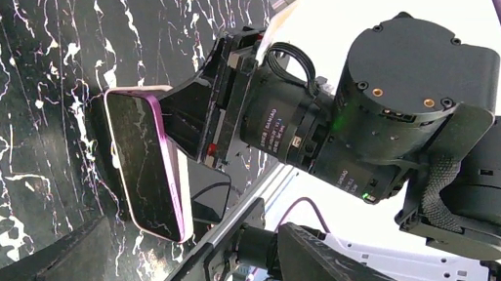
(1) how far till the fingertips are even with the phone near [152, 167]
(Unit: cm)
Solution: about 14.3 centimeters
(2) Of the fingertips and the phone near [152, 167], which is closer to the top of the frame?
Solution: the phone near [152, 167]
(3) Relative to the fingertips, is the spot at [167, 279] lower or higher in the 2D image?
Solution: lower
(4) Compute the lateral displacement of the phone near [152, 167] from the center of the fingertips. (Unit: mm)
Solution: 41 millimeters to the left
